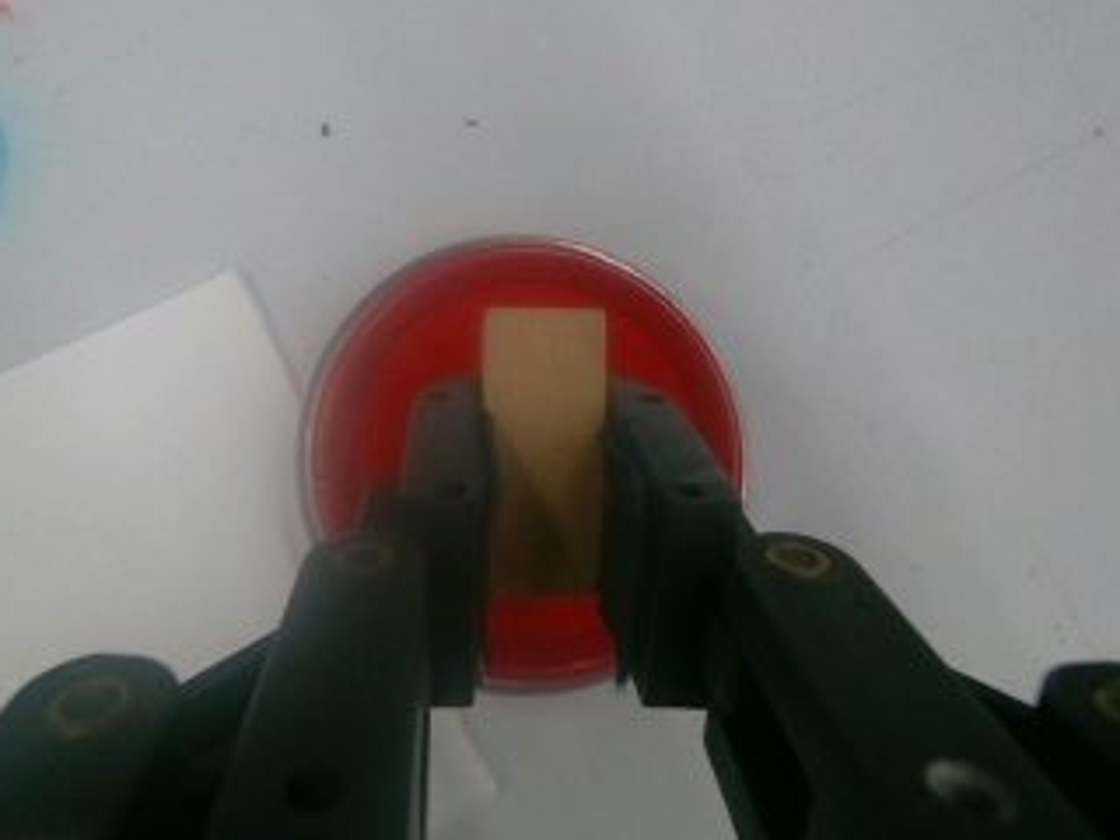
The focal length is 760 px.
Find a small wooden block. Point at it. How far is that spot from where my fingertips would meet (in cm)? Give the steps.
Where the fingertips would meet: at (534, 464), depth ≈ 11.2 cm
Small wooden block: at (540, 341), depth ≈ 9.2 cm
Forward = object depth − fingertip depth = 9.2 − 11.2 = -2.0 cm
Right of the fingertips ≈ -0.1 cm
Down from the fingertips ≈ -1.6 cm
Distance = √(forward² + right² + down²) = √((-2.0)² + (-0.1)² + (-1.6)²) = 2.6 cm
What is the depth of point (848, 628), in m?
0.062
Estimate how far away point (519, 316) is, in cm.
9.2
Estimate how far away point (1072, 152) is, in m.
0.170
